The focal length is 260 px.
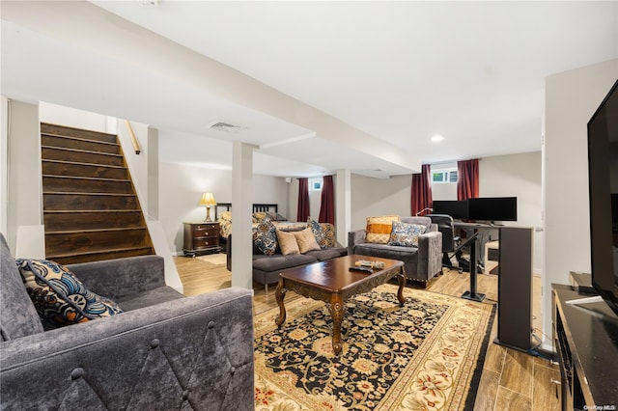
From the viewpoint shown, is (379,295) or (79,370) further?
(379,295)

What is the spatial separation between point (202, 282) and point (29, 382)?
3329mm

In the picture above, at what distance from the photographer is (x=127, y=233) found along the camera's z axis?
122 inches

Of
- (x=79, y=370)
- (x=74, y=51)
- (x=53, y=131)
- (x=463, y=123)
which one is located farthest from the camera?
(x=53, y=131)

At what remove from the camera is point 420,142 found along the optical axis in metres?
3.93

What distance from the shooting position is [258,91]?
2.07 m

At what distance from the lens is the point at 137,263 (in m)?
1.93

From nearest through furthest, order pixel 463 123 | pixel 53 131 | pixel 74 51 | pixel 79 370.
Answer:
pixel 79 370
pixel 74 51
pixel 463 123
pixel 53 131

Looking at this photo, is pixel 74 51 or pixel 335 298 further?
pixel 335 298

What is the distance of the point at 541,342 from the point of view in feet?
6.60

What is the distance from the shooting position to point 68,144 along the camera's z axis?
11.7 ft

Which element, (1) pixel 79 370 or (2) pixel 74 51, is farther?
(2) pixel 74 51

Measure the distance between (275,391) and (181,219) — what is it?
5.26 meters

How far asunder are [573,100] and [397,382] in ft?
7.63

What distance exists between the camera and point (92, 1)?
1266mm

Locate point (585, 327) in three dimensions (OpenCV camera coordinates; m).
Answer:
(1.13, 0.50, 1.05)

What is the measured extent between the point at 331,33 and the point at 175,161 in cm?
509

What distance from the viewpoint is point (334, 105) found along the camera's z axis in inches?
103

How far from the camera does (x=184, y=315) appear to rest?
0.97m

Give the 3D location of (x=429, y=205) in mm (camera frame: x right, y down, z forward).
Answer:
(2645, 11, 5641)

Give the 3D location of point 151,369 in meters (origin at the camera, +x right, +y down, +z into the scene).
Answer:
(-0.54, 0.56, 0.88)

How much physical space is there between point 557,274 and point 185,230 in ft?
19.9

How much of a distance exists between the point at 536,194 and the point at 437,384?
4495 mm
